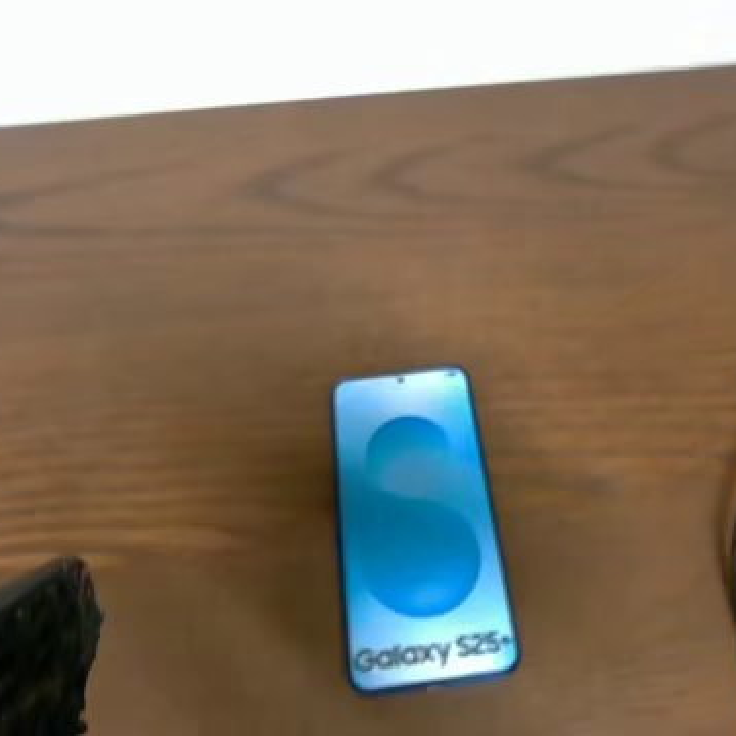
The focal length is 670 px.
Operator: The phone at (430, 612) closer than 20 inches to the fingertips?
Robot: yep
